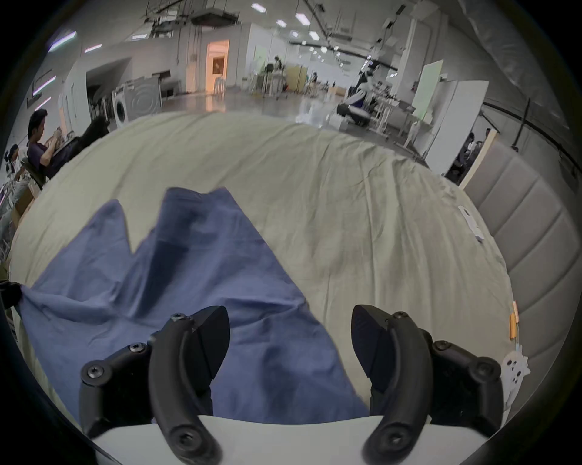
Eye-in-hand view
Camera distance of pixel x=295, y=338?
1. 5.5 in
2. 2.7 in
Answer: 1
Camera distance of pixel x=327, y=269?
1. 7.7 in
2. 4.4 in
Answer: 1
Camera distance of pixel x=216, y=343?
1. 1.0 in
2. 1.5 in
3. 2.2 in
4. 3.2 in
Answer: 4
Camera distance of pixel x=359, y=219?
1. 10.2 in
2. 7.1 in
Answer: 1
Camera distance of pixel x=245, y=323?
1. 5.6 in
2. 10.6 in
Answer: 1
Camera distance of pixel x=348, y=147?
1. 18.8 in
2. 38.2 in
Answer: 1
